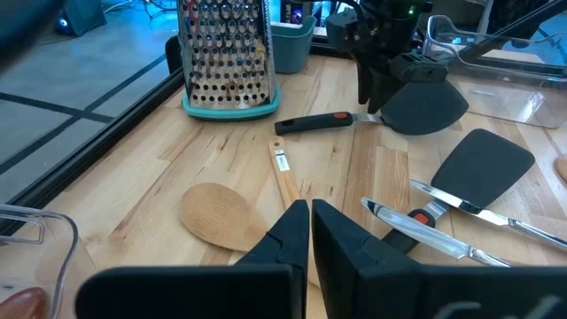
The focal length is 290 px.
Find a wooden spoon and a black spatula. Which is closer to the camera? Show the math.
Wooden spoon: at (232, 213), depth ≈ 31.3 cm
Black spatula: at (416, 105), depth ≈ 45.1 cm
Comparison: 31.3 < 45.1
Closer: wooden spoon
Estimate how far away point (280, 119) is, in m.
0.462
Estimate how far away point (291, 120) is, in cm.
43.0
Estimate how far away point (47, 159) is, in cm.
159.9
